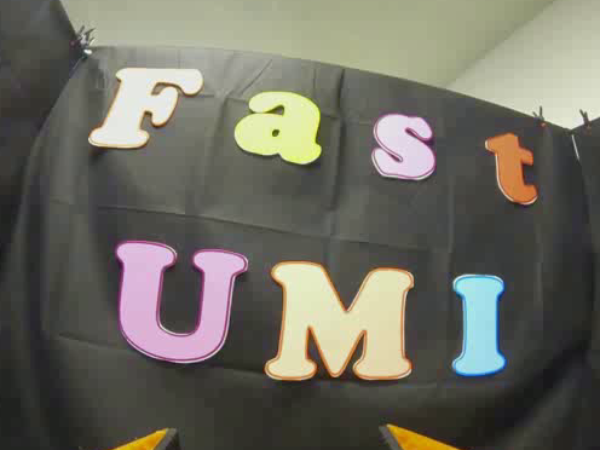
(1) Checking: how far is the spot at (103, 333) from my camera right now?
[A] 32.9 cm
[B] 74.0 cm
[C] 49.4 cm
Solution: [B]
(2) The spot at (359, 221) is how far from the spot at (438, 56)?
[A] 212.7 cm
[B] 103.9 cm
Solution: [A]
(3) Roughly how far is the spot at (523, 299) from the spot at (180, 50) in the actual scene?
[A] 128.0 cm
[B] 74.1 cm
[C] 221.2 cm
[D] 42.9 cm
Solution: [A]
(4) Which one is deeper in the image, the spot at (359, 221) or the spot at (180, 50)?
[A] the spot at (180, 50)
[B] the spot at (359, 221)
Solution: [A]
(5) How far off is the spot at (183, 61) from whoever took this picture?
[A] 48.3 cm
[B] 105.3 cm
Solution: [B]
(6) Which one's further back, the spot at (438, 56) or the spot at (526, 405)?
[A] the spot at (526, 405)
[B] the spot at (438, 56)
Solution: [B]
